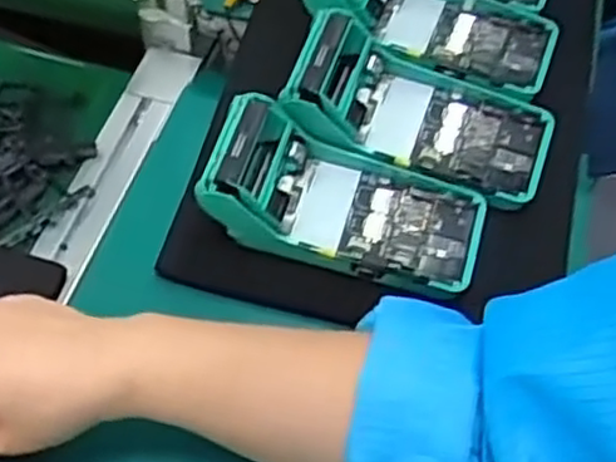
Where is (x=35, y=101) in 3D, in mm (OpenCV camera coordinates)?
(-193, -92, 573)

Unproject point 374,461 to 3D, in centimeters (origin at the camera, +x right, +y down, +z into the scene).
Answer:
(3.1, 10.7, 38.8)

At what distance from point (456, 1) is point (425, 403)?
315 millimetres

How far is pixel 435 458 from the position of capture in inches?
15.21

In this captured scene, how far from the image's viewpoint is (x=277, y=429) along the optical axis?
40.9 cm

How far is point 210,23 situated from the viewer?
60.5cm

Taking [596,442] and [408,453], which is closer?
[596,442]

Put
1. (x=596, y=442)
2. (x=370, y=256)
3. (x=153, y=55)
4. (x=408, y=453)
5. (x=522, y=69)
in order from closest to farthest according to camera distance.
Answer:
(x=596, y=442), (x=408, y=453), (x=370, y=256), (x=522, y=69), (x=153, y=55)

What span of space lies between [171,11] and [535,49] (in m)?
0.261

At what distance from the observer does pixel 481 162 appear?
0.531 meters

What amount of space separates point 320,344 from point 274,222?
95mm

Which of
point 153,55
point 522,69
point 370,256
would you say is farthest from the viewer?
point 153,55

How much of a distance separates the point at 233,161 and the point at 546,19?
0.804ft

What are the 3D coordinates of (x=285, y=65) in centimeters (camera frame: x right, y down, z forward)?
(-1.7, -12.6, 62.7)

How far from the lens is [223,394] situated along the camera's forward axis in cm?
40.6

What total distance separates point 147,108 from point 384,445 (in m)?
0.326

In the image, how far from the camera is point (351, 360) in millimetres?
408

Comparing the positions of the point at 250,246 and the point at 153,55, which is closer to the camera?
the point at 250,246

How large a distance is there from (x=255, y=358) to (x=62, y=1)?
0.413 meters

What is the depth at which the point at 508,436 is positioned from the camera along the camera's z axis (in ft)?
1.200

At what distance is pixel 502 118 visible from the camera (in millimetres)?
537

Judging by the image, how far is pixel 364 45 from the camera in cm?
52.3
